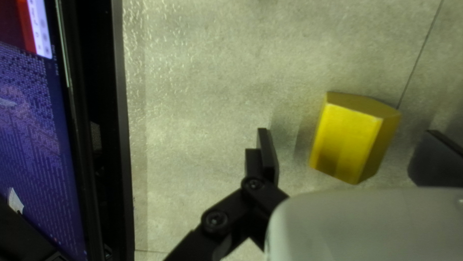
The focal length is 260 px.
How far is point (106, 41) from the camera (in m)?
0.147
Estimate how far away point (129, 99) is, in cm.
16.2
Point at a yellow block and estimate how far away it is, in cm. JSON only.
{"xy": [359, 120], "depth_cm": 12.9}
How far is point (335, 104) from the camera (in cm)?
13.5
